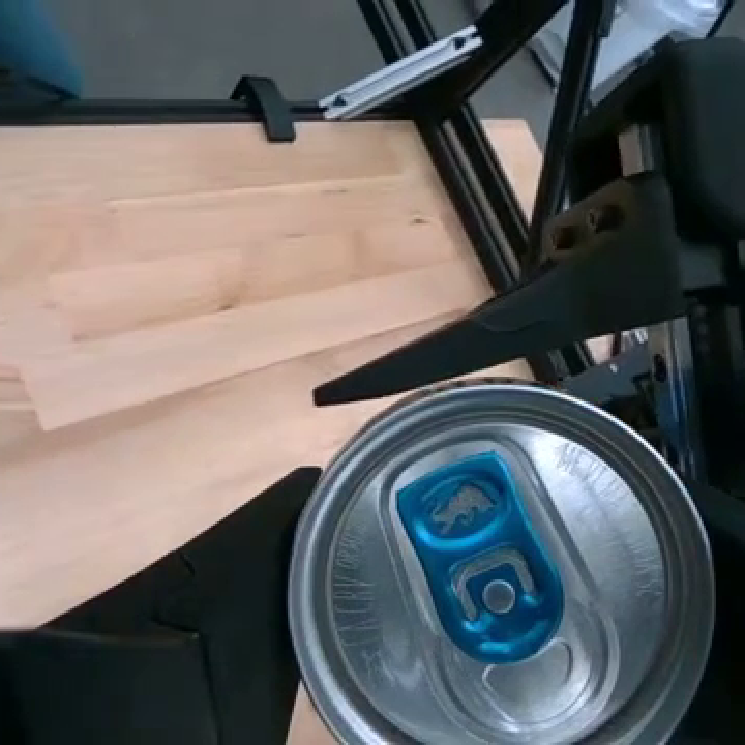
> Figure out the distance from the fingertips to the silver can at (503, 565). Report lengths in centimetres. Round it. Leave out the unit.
3
